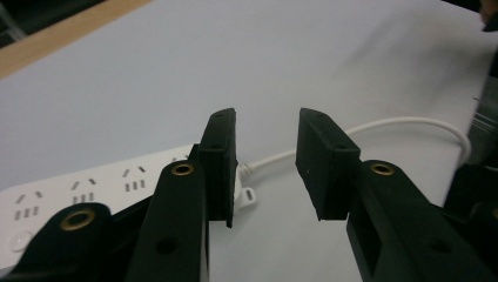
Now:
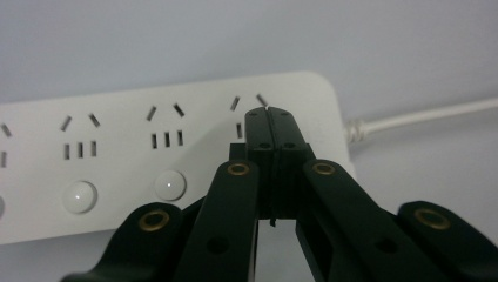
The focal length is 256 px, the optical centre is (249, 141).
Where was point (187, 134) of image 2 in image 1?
[147, 181]
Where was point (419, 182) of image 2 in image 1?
[298, 195]
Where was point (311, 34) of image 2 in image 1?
hidden
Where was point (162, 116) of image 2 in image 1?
[132, 174]
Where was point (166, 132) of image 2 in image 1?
[134, 182]
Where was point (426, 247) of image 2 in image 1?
on the gripper
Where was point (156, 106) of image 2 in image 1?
[128, 169]
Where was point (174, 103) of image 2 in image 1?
[139, 166]
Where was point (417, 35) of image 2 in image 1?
[285, 114]
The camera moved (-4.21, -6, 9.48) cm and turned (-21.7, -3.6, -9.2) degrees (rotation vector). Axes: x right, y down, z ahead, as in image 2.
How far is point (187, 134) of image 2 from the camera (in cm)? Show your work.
In image 1: (147, 181)
Lens distortion: small
Without the rotation = (147, 181) rotated by (21.7, 3.6, 9.2) degrees = (166, 68)
Disparity in y = 68 - 134 = -66 px
Pixels from centre = 68 - 141 = -73 px
Depth = (focal length * move down - pixels from centre * move ahead) / disparity = (256 * (-6) - (-73) * 9.48) / (-66) = (-1536 - (-692.04)) / (-66) = -843.96 / (-66) = 12.8 cm
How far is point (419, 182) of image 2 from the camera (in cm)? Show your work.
In image 1: (298, 195)
Lens distortion: small
Without the rotation = (298, 195) rotated by (21.7, 3.6, 9.2) degrees = (313, 106)
Disparity in x = 313 - 419 = -106 px
Pixels from centre = 313 - 249 = 64 px
Depth = (focal length * move right - pixels from centre * move ahead) / disparity = (256 * (-4.21) - 64 * 9.48) / (-106) = (-1077.76 - 606.72) / (-106) = -1684.48 / (-106) = 15.9 cm
